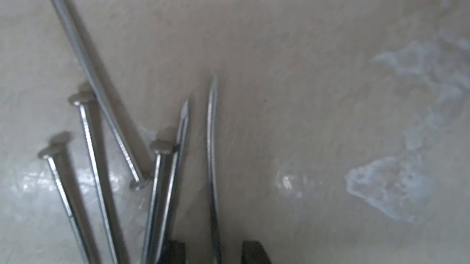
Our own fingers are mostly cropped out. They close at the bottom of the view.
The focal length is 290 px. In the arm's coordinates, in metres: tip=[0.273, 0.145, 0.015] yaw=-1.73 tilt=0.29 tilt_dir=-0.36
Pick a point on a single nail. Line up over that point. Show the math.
Single nail: pixel (214, 197)
Spot straight below the gripper: (213, 251)
Error right in the image ≈ 0.000 m
Error up in the image ≈ 0.019 m
Image right, in the arm's axes = (cos(yaw), sin(yaw)) = (cos(-1.73), sin(-1.73)) = (-0.159, -0.987)
Image up, in the arm's axes = (-sin(yaw), cos(yaw)) = (0.987, -0.159)
Move = error right × image right + error up × image up = 0.000 × (-0.159, -0.987) + 0.019 × (0.987, -0.159) = (0.019, -0.003) m
New position = tip + move = (0.273, 0.145) + (0.019, -0.003) = (0.292, 0.142) m
Distance to move = √(0.019² + (-0.003)²) = 0.019 m
Lined up already (within 0.02 m)? 0.019 < 0.02, so yes
